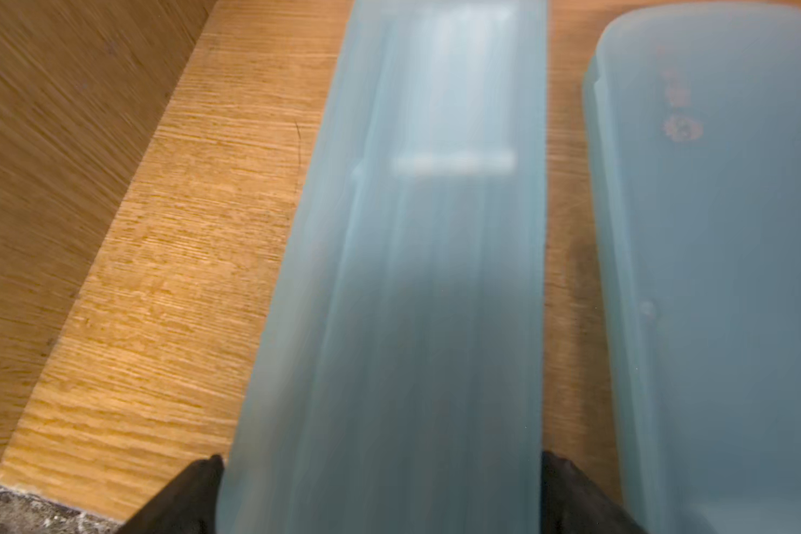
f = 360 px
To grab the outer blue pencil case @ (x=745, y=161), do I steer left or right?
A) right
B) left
A)
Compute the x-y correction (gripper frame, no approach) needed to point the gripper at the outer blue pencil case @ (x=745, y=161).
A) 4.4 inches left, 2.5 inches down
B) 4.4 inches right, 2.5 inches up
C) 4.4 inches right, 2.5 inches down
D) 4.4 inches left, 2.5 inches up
B)
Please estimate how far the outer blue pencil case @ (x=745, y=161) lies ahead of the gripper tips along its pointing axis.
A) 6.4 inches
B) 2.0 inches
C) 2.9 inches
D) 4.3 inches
B)
